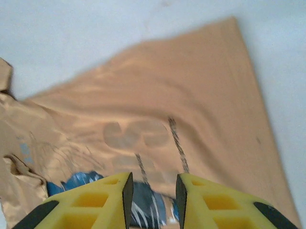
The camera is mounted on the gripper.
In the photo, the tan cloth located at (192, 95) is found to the right of the gripper.
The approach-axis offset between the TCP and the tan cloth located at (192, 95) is 11.6 centimeters.
